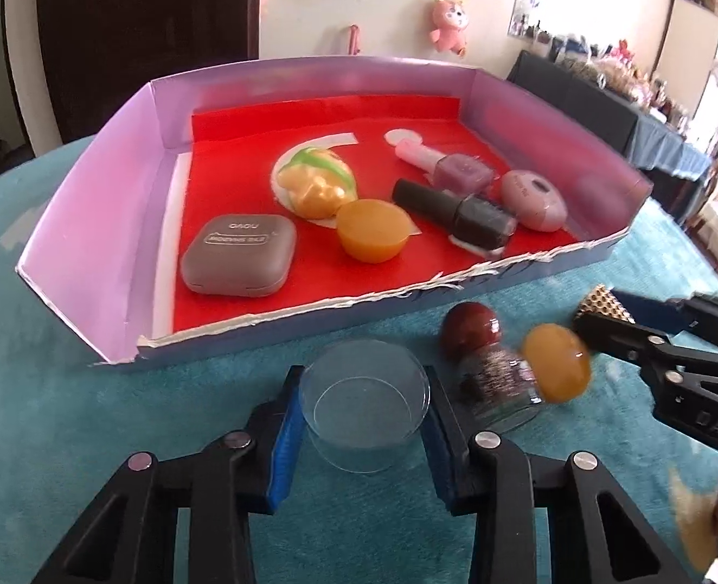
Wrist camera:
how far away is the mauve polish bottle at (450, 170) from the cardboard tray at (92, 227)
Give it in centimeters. 20.5 centimeters
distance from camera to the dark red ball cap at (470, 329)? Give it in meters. 0.121 meters
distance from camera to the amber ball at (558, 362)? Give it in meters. 0.119 meters
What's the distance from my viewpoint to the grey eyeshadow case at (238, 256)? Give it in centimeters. 13.1 centimeters
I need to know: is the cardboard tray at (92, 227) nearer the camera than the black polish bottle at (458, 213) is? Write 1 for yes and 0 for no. 1
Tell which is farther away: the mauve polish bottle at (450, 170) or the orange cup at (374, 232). The mauve polish bottle
